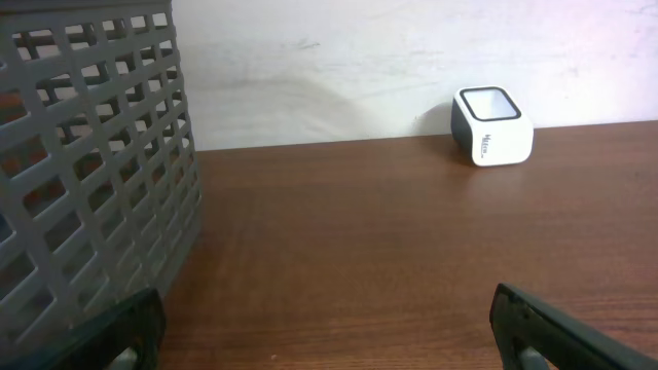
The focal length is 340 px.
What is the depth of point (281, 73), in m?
0.579
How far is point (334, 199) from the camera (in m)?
0.461
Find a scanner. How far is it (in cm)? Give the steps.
Pixel: (491, 125)
Edge pixels: (450, 126), (532, 126)
Apparent size = 532 - 450 = 82 px
Real size ~ 11.9 cm
Depth = focal length * real size / apparent size = 340 * 11.9 / 82 = 49.3 cm
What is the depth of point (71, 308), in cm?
19.0
